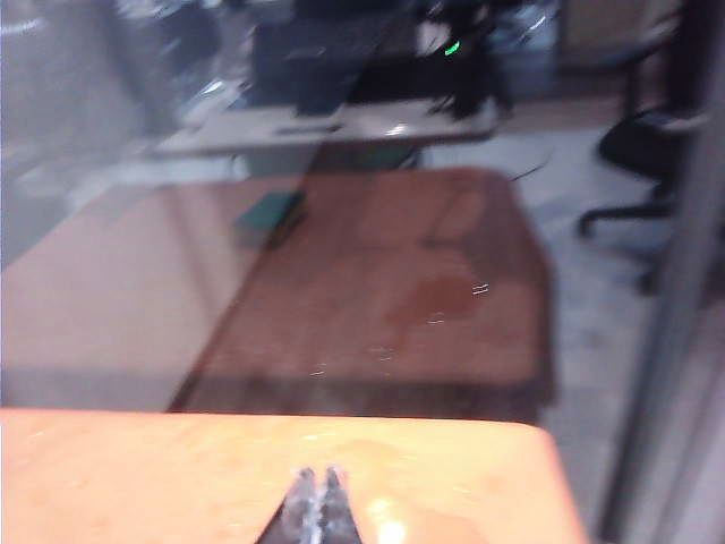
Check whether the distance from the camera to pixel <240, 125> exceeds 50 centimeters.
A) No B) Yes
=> B
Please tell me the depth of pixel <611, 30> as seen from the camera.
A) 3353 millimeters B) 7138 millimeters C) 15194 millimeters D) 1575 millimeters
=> A
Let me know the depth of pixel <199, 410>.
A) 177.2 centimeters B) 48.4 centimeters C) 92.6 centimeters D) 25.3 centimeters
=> B
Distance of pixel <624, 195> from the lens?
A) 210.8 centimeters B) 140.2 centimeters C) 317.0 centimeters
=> A
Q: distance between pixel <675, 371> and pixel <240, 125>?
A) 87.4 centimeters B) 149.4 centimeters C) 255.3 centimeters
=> A
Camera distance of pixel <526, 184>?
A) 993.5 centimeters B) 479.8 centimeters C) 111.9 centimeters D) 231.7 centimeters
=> D
